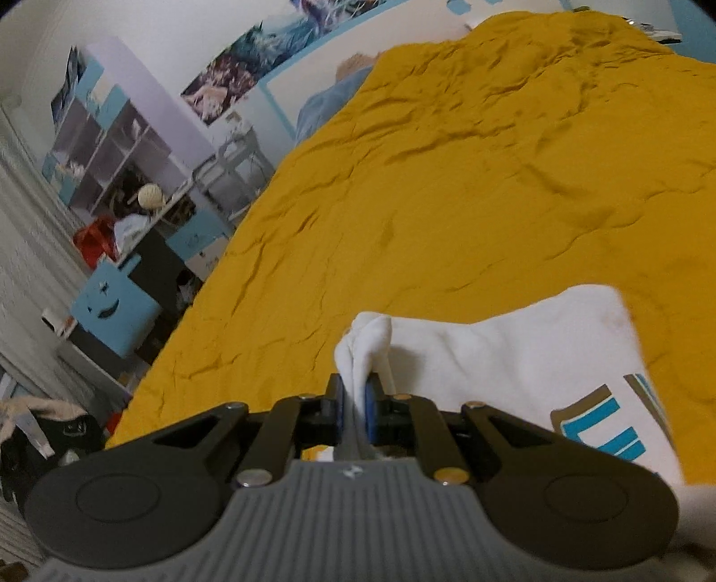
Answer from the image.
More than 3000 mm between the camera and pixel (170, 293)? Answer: No
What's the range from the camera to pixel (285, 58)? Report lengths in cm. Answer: It's roughly 134.1 cm from the lens.
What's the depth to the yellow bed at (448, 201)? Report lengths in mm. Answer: 483 mm from the camera.
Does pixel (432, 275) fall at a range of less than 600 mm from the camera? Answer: Yes
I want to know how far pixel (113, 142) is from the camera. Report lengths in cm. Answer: Approximately 154.0 cm.
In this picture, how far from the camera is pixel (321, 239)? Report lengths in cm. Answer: That's 63.0 cm.
